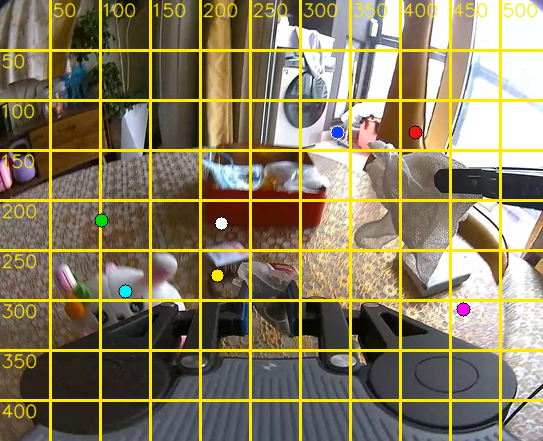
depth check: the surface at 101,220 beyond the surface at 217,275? yes
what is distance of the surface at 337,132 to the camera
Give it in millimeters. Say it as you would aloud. two thousand three hundred fifty-eight millimetres
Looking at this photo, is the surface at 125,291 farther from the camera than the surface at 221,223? no
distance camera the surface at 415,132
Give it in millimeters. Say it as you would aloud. six hundred seventy-nine millimetres
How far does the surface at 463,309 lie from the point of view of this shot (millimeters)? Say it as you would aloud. two hundred seventy-five millimetres
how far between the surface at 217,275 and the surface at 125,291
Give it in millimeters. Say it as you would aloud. one hundred twenty-eight millimetres
